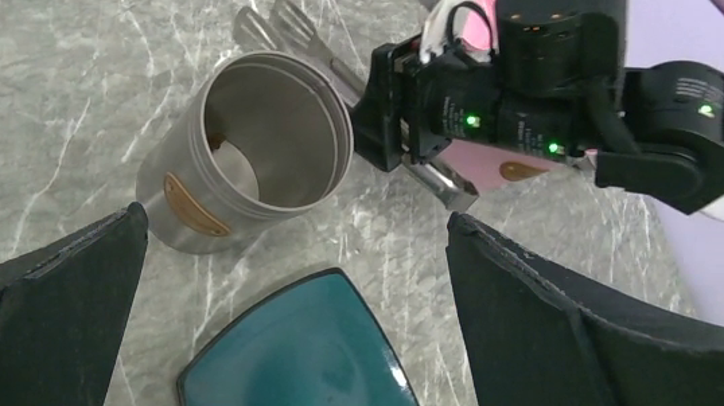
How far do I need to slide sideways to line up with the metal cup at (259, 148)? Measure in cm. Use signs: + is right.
-4.4
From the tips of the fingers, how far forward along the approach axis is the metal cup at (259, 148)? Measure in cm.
20.2
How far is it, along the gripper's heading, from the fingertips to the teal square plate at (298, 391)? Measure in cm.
4.2
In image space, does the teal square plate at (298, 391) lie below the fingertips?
yes
